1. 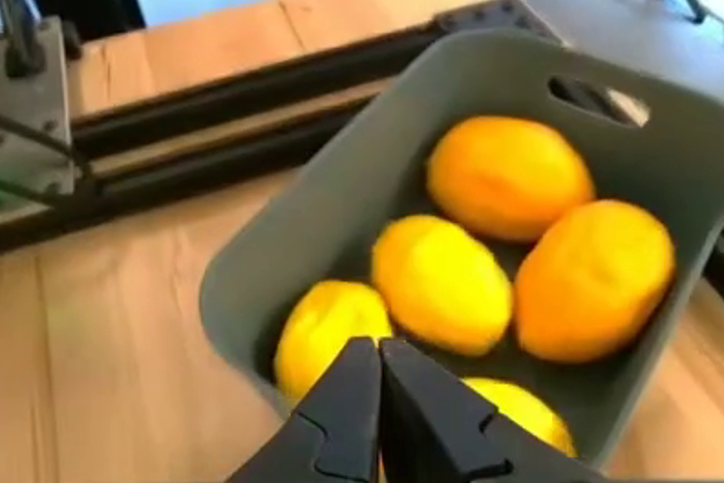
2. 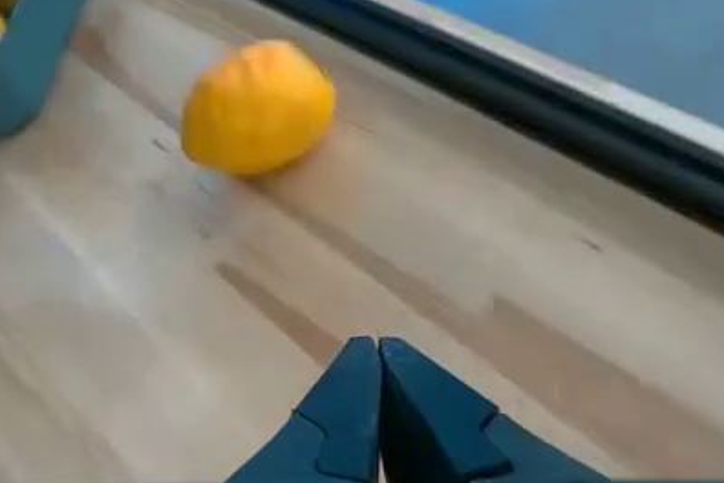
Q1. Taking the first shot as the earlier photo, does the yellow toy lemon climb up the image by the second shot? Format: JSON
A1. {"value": "yes"}

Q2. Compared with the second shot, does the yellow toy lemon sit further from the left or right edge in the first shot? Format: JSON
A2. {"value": "left"}

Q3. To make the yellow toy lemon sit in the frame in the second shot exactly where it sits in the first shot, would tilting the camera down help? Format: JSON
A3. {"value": "no"}

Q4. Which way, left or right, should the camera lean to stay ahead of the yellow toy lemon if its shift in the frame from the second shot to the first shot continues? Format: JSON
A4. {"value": "right"}

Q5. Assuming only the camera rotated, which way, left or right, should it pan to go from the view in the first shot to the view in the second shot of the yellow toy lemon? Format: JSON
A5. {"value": "right"}

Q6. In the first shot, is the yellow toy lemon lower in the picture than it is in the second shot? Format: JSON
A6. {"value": "yes"}

